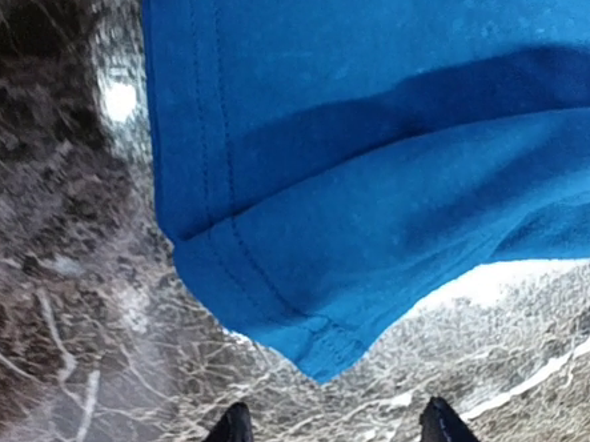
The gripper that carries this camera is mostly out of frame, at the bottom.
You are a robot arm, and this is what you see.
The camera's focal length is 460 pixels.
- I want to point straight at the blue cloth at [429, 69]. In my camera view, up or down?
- up
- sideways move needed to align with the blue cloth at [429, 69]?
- right 2.4 cm
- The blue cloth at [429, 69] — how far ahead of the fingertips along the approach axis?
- 5.8 cm
